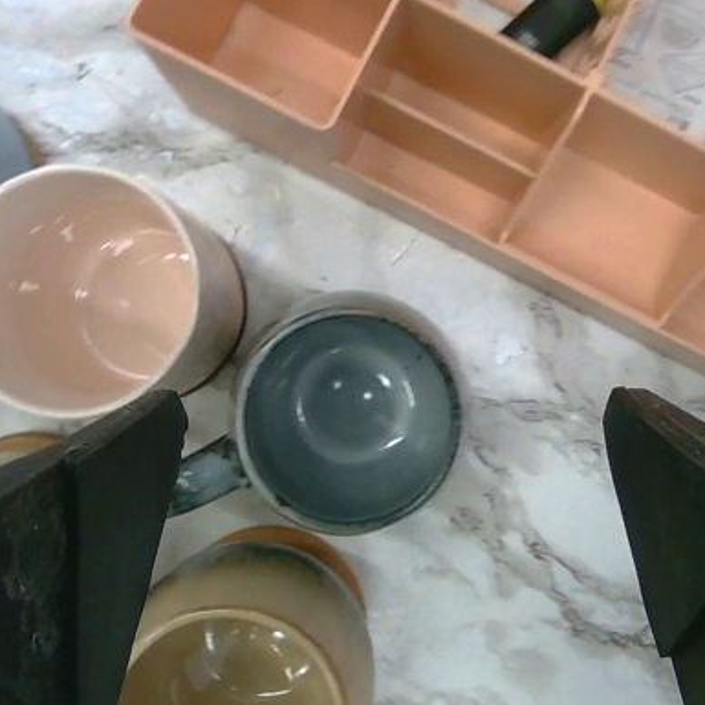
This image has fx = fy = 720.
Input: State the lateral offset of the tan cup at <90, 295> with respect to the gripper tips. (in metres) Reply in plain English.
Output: 0.145 metres left, approximately.
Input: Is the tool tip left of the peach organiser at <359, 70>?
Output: Nope.
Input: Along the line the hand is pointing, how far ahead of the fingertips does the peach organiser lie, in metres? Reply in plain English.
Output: Something like 0.156 metres.
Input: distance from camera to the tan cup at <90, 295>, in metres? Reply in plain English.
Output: 0.328 metres, roughly.
